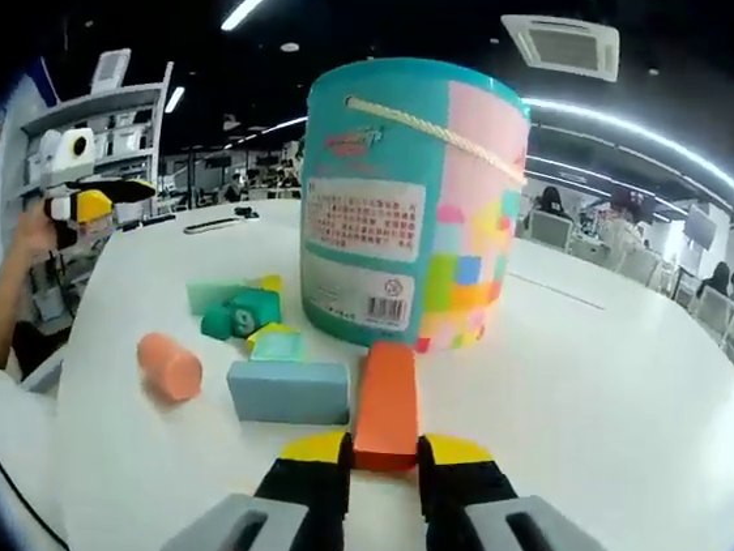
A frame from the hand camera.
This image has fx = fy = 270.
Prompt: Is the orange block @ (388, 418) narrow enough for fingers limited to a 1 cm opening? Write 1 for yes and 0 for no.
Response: 0

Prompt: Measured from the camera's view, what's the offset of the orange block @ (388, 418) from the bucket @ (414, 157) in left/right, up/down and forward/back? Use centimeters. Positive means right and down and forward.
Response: (-1.7, 13.9, -2.0)

